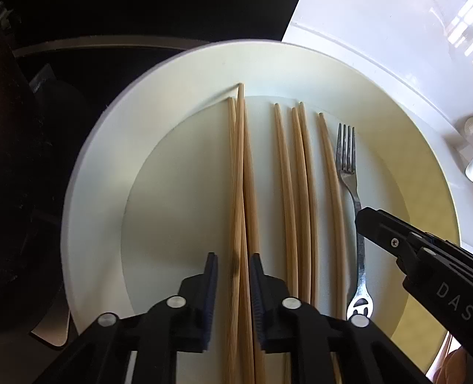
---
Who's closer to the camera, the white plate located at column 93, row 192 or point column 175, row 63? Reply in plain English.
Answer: Pretty sure it's the white plate located at column 93, row 192.
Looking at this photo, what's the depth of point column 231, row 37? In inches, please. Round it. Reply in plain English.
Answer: Looks like 9 inches.
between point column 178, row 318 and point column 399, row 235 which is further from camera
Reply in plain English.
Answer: Point column 399, row 235, I'd say.
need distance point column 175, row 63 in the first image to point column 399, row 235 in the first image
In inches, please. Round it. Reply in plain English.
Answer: It comes to 7 inches.
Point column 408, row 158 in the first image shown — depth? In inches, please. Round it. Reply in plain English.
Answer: 7 inches.
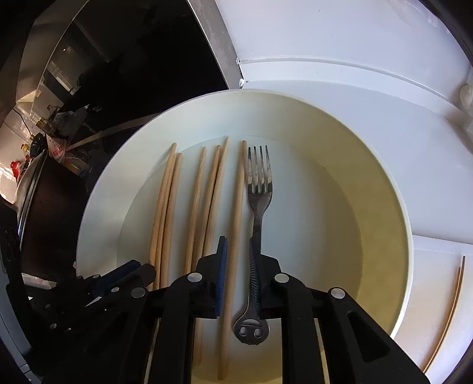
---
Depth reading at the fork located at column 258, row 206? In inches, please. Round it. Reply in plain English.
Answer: Roughly 6 inches from the viewpoint.
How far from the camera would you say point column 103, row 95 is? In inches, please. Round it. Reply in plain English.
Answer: Depth: 10 inches.
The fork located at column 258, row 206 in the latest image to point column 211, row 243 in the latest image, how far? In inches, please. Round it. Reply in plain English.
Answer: 2 inches
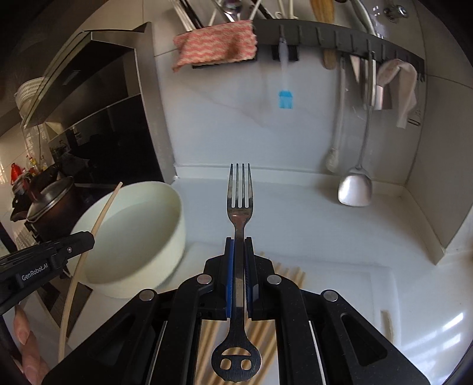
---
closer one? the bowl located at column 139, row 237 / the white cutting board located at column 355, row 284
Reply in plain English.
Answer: Should be the white cutting board.
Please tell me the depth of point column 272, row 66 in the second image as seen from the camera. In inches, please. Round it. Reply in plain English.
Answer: That's 9 inches.
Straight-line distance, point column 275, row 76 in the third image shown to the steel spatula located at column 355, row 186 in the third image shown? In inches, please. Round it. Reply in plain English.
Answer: 12 inches
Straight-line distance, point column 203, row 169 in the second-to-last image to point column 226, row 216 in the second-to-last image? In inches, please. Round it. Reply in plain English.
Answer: approx 2 inches
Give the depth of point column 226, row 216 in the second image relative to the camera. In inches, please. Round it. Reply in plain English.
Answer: That's 6 inches.
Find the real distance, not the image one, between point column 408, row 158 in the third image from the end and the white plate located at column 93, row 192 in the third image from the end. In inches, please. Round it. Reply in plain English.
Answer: The distance is about 10 inches.
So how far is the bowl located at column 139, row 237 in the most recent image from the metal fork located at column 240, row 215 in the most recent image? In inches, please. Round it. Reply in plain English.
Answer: Looks like 11 inches.
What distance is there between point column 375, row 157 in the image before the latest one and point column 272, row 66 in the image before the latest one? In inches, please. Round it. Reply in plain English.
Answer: Approximately 10 inches.
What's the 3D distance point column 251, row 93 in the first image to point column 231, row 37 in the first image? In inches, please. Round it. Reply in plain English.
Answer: Somewhere around 4 inches.
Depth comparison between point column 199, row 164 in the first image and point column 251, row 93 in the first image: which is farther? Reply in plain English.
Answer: That's point column 251, row 93 in the first image.
